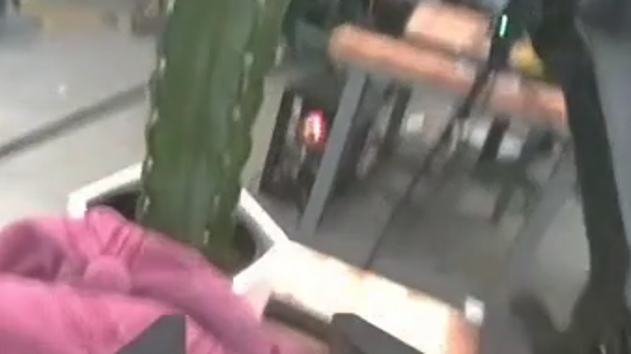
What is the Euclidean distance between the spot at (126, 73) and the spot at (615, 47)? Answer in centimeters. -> 335.2 cm.
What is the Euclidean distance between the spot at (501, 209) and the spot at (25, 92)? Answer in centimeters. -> 232.5 cm.
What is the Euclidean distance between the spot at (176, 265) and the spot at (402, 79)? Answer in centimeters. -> 144.8 cm.
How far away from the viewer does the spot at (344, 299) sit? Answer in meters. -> 0.593 m.
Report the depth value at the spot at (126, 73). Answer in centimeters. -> 351.8 cm.
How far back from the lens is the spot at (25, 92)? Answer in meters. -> 2.938 m.
